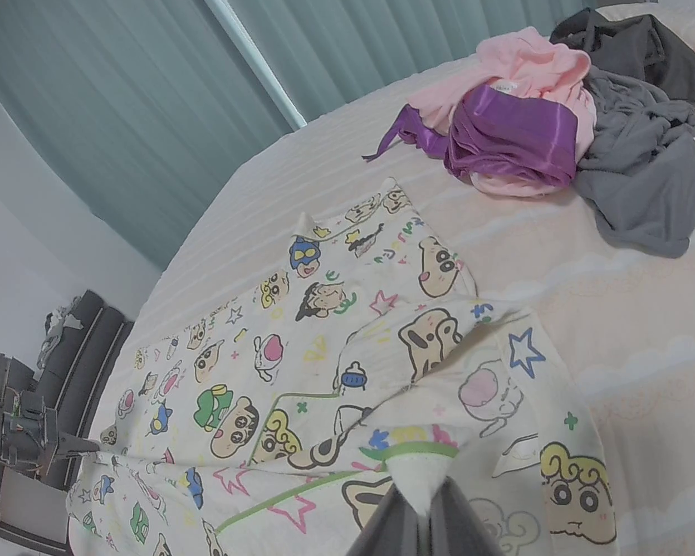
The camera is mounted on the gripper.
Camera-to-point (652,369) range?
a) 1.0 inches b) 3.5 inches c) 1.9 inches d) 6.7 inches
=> b
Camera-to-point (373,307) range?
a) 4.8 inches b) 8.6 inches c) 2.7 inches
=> b
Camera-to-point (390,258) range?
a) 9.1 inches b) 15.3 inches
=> a
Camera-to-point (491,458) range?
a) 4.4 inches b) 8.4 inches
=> a
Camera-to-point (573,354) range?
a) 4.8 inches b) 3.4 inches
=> a
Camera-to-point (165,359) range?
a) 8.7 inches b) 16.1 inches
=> b
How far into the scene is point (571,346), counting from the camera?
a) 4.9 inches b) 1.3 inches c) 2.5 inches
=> a
